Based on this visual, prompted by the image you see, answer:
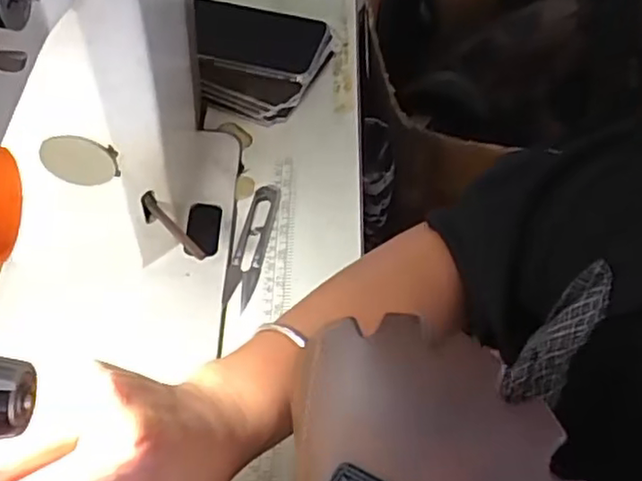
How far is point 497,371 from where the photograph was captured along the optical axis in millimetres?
219

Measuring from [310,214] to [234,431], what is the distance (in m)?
0.265

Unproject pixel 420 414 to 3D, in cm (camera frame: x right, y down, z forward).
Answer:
(3.5, 6.2, 22.8)

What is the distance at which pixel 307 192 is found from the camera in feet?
1.840

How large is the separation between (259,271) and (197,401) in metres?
0.222

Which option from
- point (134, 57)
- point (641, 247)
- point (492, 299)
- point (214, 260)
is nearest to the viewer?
point (641, 247)

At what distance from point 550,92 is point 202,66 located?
718mm

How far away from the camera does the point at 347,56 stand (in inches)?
25.90

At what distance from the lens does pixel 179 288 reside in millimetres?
522

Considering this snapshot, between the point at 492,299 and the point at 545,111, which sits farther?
the point at 545,111

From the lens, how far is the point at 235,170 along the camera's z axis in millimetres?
588

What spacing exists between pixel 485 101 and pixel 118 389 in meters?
0.958

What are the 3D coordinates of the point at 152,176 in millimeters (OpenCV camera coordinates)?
(-119, -45, 456)

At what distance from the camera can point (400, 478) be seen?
225mm

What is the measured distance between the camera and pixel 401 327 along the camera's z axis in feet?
0.790

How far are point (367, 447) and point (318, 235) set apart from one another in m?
0.311

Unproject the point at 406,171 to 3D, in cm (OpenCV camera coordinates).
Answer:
(12.2, -9.7, 91.3)

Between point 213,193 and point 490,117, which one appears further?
point 490,117

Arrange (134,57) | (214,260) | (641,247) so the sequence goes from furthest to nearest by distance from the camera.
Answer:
(214,260) > (134,57) > (641,247)

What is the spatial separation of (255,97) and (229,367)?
0.321 meters

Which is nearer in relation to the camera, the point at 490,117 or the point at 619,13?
the point at 490,117

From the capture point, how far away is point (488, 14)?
131.0cm

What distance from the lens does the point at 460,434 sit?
219 mm
